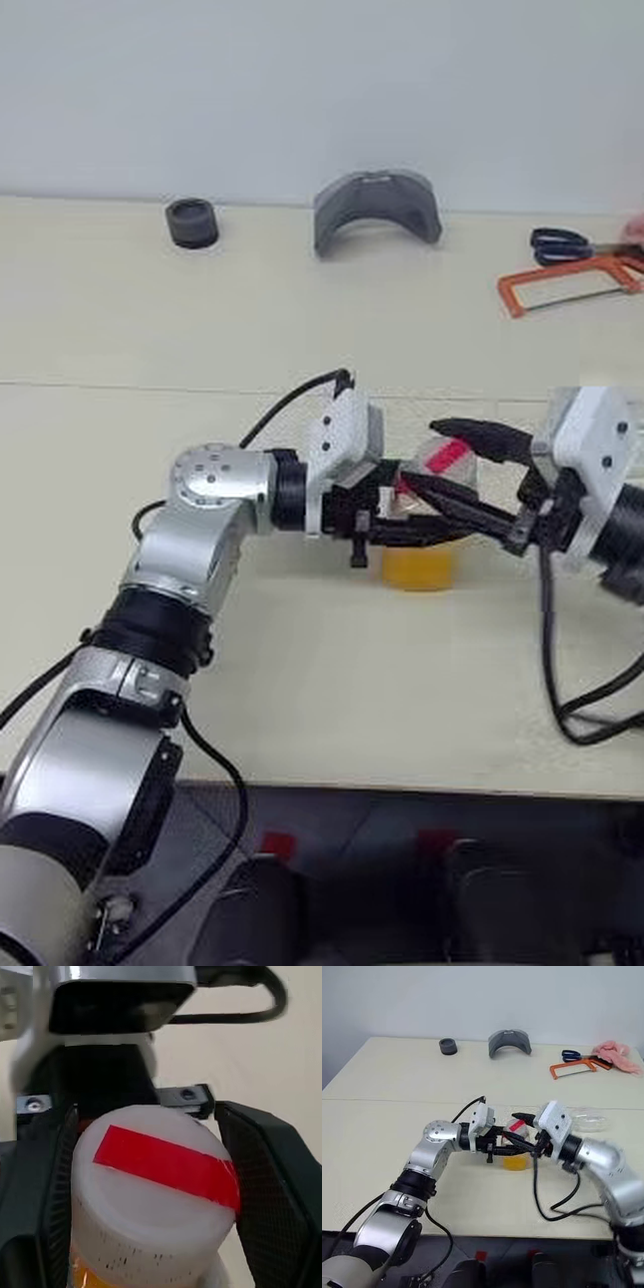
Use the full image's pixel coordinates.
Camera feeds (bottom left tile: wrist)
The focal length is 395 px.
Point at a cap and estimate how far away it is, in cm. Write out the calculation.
Location: (154, 1181)
Edge pixels: (72, 1199), (238, 1199)
Apparent size = 238 - 72 = 166 px
Actual size ≈ 3.5 cm
Distance from the camera = focal length * actual size / apparent size = 395 * 3.5 / 166 = 8.3 cm
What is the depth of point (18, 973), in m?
0.200
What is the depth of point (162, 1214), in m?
0.079
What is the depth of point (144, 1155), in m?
0.085
